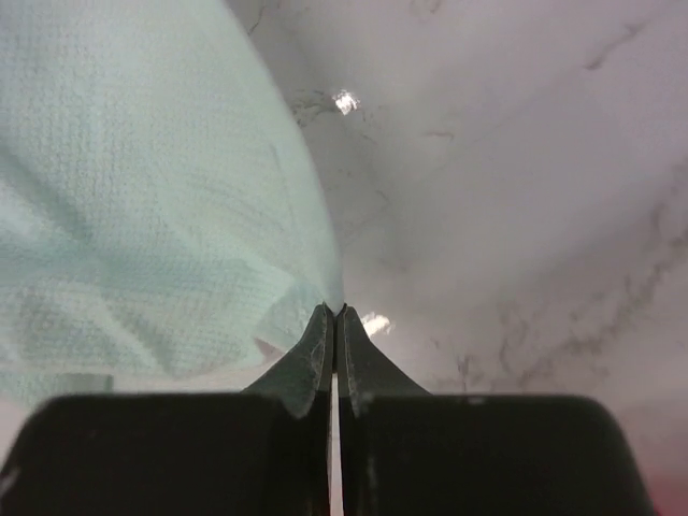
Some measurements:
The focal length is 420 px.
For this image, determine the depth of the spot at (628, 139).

The camera is 16.6 cm from the spot at (628, 139).

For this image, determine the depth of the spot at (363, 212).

The camera is 19.7 cm from the spot at (363, 212).

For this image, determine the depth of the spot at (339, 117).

The camera is 19.2 cm from the spot at (339, 117).

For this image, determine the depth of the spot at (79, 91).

The camera is 16.7 cm from the spot at (79, 91).

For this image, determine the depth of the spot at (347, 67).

The camera is 18.7 cm from the spot at (347, 67).

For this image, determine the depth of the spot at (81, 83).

The camera is 16.7 cm from the spot at (81, 83).

